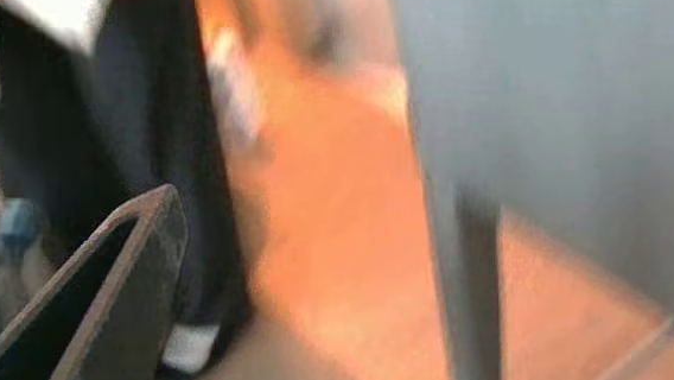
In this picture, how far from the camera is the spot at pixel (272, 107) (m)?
1.910

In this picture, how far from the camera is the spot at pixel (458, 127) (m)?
0.533

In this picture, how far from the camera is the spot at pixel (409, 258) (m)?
1.319

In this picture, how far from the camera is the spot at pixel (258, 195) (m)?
1.607

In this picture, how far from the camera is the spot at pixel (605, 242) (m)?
0.434

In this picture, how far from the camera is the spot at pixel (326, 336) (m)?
1.220

